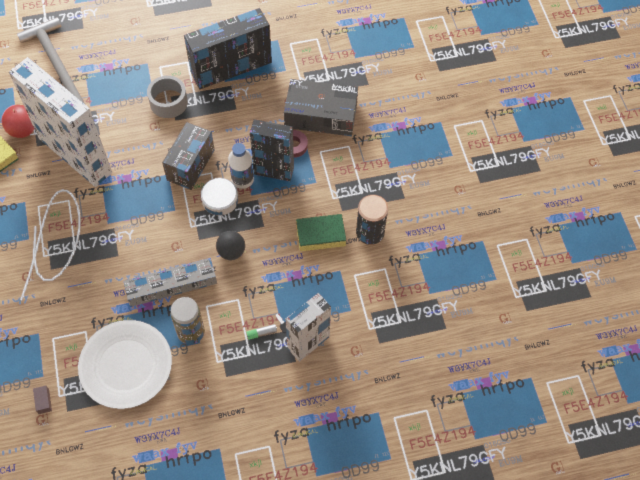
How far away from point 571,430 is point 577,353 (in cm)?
17.4

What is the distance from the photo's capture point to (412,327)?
205.6 centimetres

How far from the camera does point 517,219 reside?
218.3 centimetres

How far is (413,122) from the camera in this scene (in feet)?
7.563

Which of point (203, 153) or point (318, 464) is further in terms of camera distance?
point (203, 153)

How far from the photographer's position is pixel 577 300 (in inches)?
82.26

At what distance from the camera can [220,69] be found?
2.313 meters

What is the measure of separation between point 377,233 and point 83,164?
2.260 ft

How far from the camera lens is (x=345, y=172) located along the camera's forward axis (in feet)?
7.340

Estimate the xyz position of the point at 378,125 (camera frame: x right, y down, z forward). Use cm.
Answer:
(14.4, -28.1, 230.0)

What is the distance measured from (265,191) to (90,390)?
0.608 metres

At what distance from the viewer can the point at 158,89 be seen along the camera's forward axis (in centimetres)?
232.4

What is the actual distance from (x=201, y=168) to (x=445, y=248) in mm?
604

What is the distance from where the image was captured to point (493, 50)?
7.908 feet

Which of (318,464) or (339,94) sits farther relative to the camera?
(339,94)

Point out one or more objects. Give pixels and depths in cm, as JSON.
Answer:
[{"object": "plate", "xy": [124, 364], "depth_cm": 200.6}, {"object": "box", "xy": [170, 282], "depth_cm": 205.7}]

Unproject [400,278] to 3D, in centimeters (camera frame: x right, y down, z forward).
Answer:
(18.1, 8.7, 211.0)

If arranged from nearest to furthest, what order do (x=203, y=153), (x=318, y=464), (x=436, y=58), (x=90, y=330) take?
(x=318, y=464)
(x=90, y=330)
(x=203, y=153)
(x=436, y=58)
